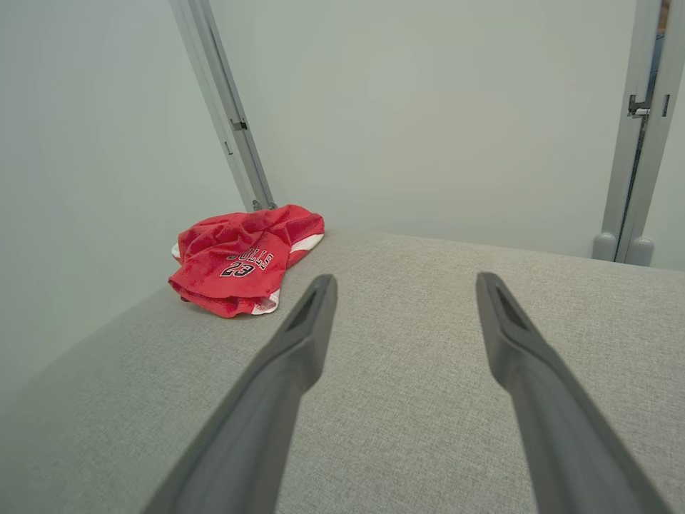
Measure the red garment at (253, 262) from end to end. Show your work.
Physical span ≈ 16.6 cm
Endpoints: (174, 274), (304, 255)
Span in pixels = √((304 − 174)² + (274 − 255)²) = 131 px
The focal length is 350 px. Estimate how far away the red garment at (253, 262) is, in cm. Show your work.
Distance from the camera = focal length × physical span / span in pixels = 350 × 16.6 / 131 = 44.4 cm
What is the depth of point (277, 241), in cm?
51.8
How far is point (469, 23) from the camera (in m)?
0.655
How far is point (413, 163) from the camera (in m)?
0.855
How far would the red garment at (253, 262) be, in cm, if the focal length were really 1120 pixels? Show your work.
Distance from the camera = focal length × physical span / span in pixels = 1120 × 16.6 / 131 = 141.9 cm
